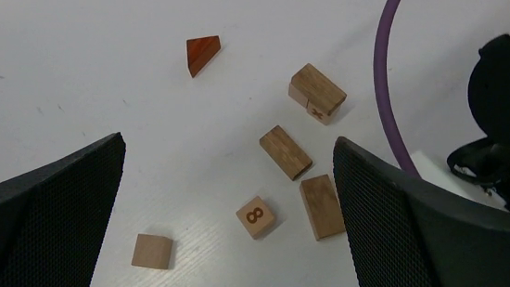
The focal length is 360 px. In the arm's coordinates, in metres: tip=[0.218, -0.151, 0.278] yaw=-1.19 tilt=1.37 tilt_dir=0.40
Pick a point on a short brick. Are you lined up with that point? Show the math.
Short brick: pixel (286, 151)
Spot straight below the gripper: (252, 228)
Offset right in the picture ≈ 0.037 m
Offset up in the picture ≈ 0.087 m
Picture right, in the arm's axes = (cos(yaw), sin(yaw)) = (cos(-1.19), sin(-1.19)) = (0.372, -0.928)
Picture up, in the arm's axes = (-sin(yaw), cos(yaw)) = (0.928, 0.372)
Move = offset right × picture right + offset up × picture up = 0.037 × (0.372, -0.928) + 0.087 × (0.928, 0.372) = (0.095, -0.002) m
New position = tip + move = (0.218, -0.151) + (0.095, -0.002) = (0.313, -0.153) m
Distance to move = √(0.095² + (-0.002)²) = 0.095 m
Lined up (within 0.02 m)? 0.095 ≥ 0.02, so no
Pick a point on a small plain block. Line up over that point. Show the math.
Small plain block: pixel (152, 251)
Spot straight below the gripper: (252, 228)
Offset right in the picture ≈ -0.100 m
Offset up in the picture ≈ -0.022 m
Picture right, in the arm's axes = (cos(yaw), sin(yaw)) = (cos(-1.19), sin(-1.19)) = (0.372, -0.928)
Picture up, in the arm's axes = (-sin(yaw), cos(yaw)) = (0.928, 0.372)
Move = offset right × picture right + offset up × picture up = -0.100 × (0.372, -0.928) + (-0.022) × (0.928, 0.372) = (-0.058, 0.085) m
New position = tip + move = (0.218, -0.151) + (-0.058, 0.085) = (0.160, -0.066) m
Distance to move = √((-0.058)² + 0.085²) = 0.103 m
Lined up to begin with (within 0.02 m)? 0.103 ≥ 0.02, so no
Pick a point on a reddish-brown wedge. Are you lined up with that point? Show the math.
Reddish-brown wedge: pixel (203, 53)
Spot straight below the gripper: (252, 228)
Offset right in the picture ≈ -0.065 m
Offset up in the picture ≈ 0.215 m
Picture right, in the arm's axes = (cos(yaw), sin(yaw)) = (cos(-1.19), sin(-1.19)) = (0.372, -0.928)
Picture up, in the arm's axes = (-sin(yaw), cos(yaw)) = (0.928, 0.372)
Move = offset right × picture right + offset up × picture up = -0.065 × (0.372, -0.928) + 0.215 × (0.928, 0.372) = (0.175, 0.140) m
New position = tip + move = (0.218, -0.151) + (0.175, 0.140) = (0.393, -0.011) m
Distance to move = √(0.175² + 0.140²) = 0.224 m
Lined up (within 0.02 m)? 0.224 ≥ 0.02, so no
